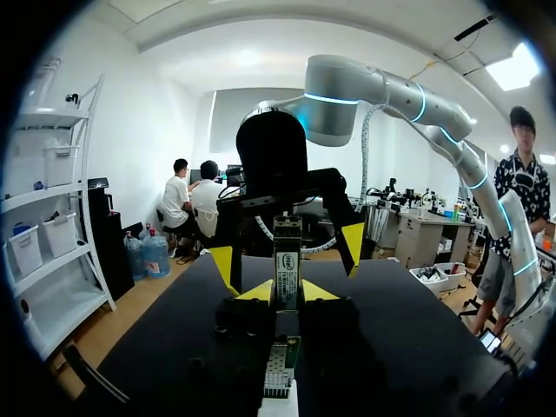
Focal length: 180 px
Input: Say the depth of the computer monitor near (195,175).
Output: 283.6 centimetres
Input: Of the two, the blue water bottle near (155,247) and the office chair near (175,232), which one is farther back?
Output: The office chair
